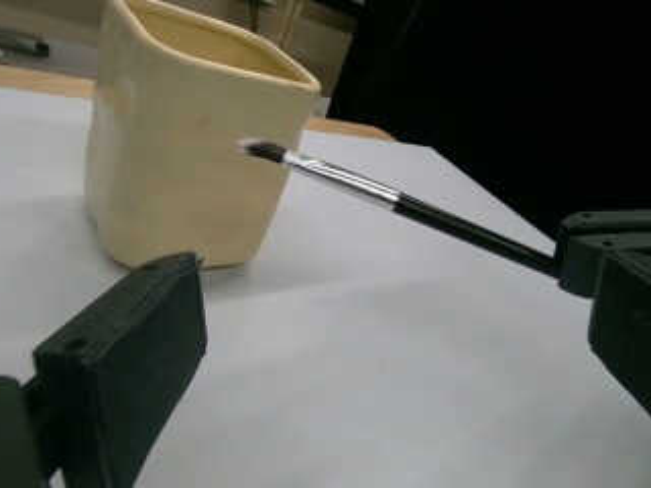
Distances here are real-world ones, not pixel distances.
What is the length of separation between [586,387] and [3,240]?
34.4cm

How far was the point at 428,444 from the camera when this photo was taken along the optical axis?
20.0 centimetres

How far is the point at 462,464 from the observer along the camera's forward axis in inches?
7.78

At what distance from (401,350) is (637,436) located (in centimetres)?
16.2

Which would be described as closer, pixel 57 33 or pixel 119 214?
pixel 119 214

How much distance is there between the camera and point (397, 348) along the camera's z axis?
0.247 metres

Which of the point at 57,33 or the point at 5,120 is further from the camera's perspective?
the point at 57,33

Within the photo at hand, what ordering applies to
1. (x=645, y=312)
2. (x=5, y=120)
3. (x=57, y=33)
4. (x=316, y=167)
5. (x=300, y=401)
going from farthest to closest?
(x=57, y=33) > (x=5, y=120) > (x=300, y=401) > (x=316, y=167) > (x=645, y=312)

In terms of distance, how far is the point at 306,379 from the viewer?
0.676ft

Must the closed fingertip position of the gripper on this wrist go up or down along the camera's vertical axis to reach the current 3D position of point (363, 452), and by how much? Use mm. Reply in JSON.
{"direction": "down", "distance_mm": 80}

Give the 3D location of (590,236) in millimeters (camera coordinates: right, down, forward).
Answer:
(94, -3, 151)

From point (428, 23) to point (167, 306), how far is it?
4.952ft

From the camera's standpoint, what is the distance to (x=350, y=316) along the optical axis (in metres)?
0.256

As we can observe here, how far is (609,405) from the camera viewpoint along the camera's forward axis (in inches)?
10.85

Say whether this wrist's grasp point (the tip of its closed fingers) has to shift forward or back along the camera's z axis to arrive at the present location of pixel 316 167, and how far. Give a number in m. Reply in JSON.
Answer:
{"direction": "forward", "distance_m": 0.040}

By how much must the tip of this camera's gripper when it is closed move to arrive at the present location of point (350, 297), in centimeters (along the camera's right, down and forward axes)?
(-0.1, 2.5, 15.7)

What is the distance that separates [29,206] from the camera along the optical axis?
0.232m

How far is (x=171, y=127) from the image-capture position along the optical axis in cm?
17.6

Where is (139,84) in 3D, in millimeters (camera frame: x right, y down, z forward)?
(-70, -61, 171)

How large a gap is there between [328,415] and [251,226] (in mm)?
101

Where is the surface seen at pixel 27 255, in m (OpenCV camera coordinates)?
(-0.134, 0.005, 0.206)

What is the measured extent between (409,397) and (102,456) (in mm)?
181

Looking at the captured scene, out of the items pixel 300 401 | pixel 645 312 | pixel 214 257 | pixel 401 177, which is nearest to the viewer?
pixel 645 312

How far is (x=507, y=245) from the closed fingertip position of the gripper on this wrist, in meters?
0.069

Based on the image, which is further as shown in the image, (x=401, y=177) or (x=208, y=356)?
(x=401, y=177)

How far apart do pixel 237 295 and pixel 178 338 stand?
0.511ft

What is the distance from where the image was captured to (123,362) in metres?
0.065
